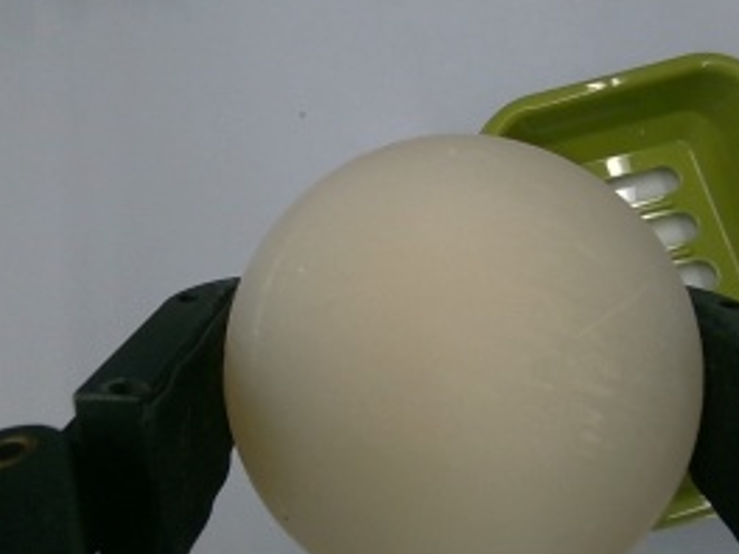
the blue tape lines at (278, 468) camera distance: No blue tape lines in view
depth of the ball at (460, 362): 7.3 centimeters
